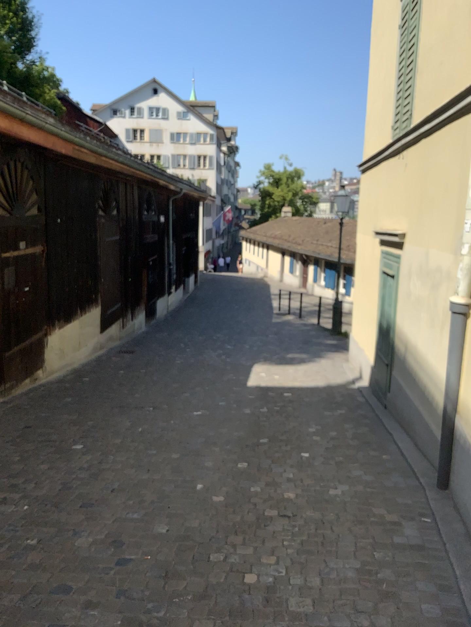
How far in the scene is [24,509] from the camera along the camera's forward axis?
354 cm

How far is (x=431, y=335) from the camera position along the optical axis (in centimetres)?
432

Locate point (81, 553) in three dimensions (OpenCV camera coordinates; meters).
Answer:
(-0.86, 1.34, 2.93)

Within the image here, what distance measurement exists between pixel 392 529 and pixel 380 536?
0.45 ft

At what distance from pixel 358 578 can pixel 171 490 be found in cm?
163

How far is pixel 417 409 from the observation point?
464 cm

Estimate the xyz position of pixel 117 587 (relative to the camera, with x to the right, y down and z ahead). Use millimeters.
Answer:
(-584, 1361, 2600)

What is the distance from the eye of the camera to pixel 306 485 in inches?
157

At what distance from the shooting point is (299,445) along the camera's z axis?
495cm

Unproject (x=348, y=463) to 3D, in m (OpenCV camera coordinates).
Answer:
(0.95, 1.28, 4.47)

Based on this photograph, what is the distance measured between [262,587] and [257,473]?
1649mm

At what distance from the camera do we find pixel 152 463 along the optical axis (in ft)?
14.7

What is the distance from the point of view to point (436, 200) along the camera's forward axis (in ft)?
14.7

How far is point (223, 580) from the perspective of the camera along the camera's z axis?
2684mm

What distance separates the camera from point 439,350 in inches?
162
